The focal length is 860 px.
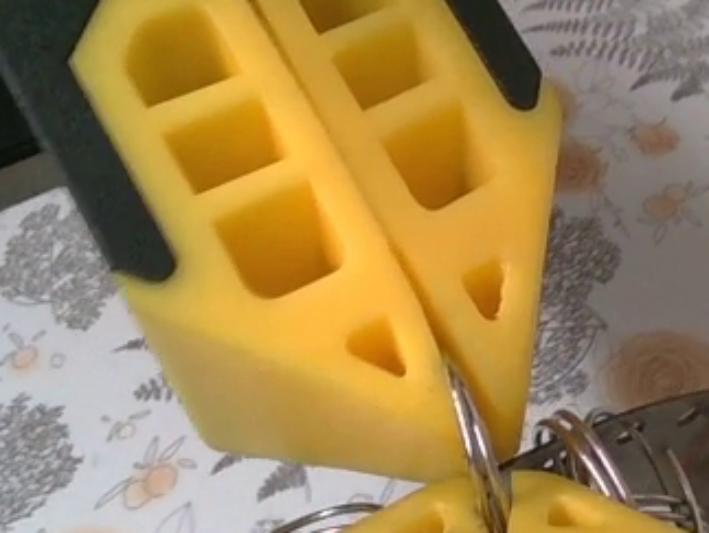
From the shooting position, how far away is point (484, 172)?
96 millimetres

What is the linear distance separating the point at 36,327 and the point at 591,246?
0.691 ft

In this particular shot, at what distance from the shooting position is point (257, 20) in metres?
0.095

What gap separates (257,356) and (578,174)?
0.275 metres

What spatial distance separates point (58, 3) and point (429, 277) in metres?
0.049

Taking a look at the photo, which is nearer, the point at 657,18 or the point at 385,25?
the point at 385,25

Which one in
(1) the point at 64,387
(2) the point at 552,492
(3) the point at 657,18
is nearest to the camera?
(2) the point at 552,492

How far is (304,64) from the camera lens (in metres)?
0.094

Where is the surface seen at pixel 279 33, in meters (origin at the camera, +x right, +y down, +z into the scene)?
(-0.008, -0.026, 0.095)

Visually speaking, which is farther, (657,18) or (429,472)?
(657,18)

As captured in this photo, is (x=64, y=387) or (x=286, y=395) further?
(x=64, y=387)

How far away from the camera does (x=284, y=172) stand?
3.55 inches

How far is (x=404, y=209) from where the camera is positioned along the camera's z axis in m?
0.090

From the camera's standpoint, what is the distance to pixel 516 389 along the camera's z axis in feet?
0.285

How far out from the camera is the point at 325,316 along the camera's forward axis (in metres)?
0.086

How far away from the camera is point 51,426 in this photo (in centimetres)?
31.4

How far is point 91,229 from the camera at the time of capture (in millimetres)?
87

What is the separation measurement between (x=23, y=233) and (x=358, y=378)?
12.83 inches

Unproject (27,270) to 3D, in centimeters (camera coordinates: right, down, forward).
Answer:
(-12.8, 0.1, 36.4)

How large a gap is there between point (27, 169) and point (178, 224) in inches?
2.65

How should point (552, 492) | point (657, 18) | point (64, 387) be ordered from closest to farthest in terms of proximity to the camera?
1. point (552, 492)
2. point (64, 387)
3. point (657, 18)

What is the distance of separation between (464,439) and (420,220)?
0.074 feet

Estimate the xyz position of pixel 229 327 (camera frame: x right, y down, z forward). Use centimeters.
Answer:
(-1.2, 0.6, 8.5)
